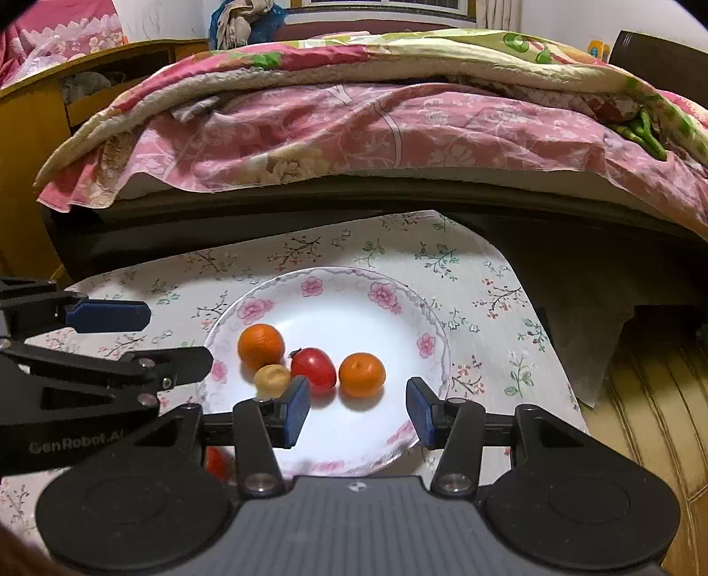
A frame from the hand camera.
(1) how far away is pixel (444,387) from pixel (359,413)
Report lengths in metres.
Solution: 0.062 metres
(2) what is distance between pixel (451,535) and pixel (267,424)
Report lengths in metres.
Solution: 0.067 metres
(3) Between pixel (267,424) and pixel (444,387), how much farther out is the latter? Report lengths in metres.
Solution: 0.112 metres
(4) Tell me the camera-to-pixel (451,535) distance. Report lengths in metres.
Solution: 0.043 metres
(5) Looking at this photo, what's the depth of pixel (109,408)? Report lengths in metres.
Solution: 0.073 metres
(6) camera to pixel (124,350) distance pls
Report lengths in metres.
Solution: 0.265 metres
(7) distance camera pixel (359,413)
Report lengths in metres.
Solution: 0.223 metres
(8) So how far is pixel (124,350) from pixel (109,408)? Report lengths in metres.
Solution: 0.252 metres
